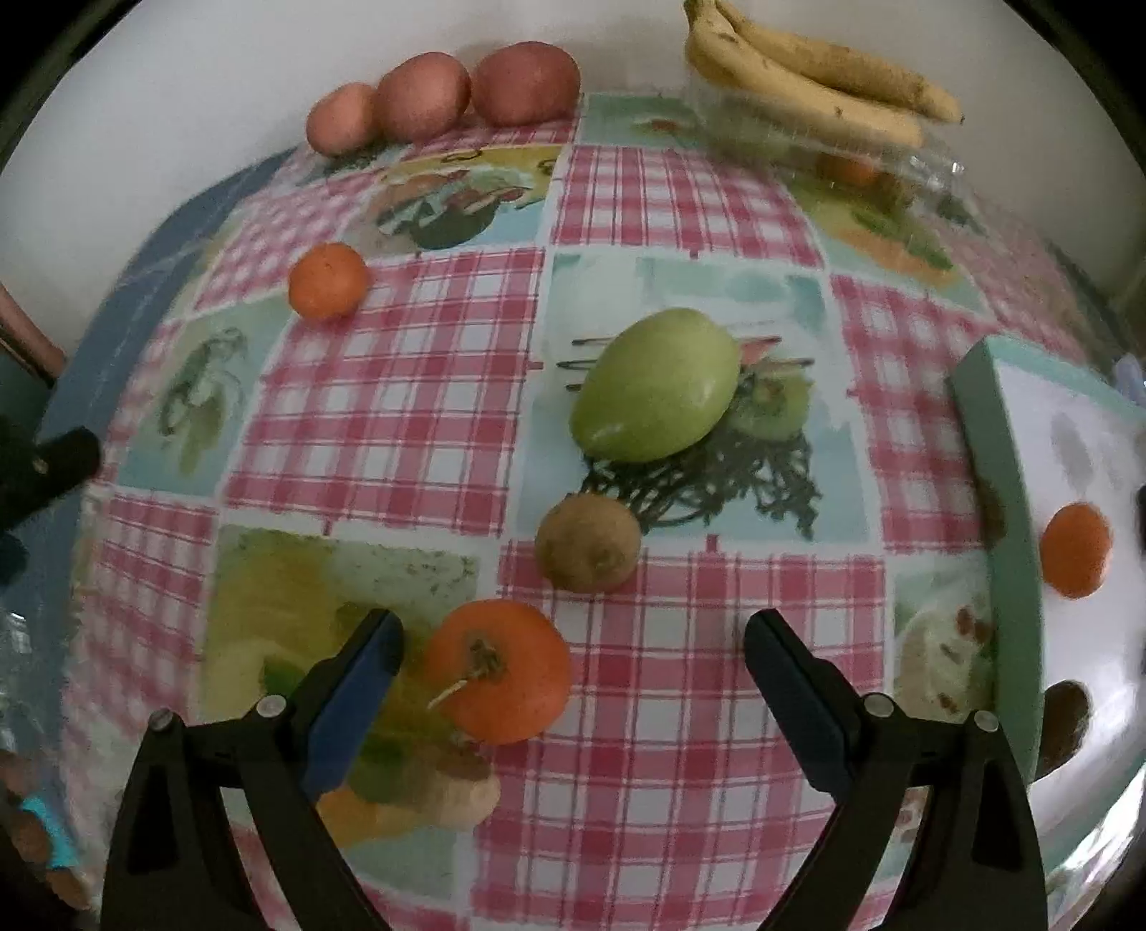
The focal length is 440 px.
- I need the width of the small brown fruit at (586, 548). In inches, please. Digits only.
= 1
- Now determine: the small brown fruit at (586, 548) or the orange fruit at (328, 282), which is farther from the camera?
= orange fruit
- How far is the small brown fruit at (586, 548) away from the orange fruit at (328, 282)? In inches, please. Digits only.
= 6
